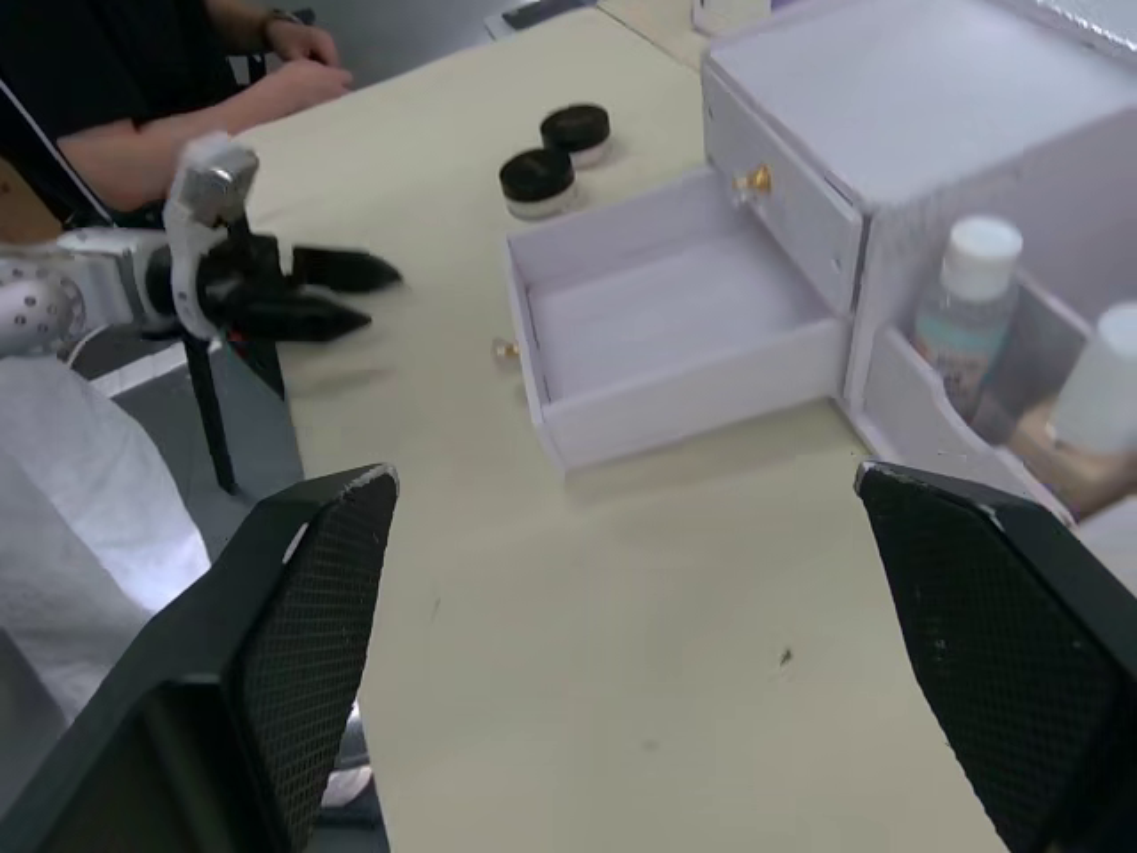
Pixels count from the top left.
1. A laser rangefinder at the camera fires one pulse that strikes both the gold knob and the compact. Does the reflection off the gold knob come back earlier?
Yes.
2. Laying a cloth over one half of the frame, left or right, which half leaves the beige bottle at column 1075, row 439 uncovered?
Left.
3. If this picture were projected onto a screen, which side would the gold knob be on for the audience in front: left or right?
Right.
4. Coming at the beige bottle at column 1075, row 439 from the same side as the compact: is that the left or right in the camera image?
Left.
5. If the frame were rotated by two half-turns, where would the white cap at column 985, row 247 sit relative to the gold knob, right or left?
Right.
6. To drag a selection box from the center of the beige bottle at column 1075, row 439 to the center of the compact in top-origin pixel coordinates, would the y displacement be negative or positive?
Negative.
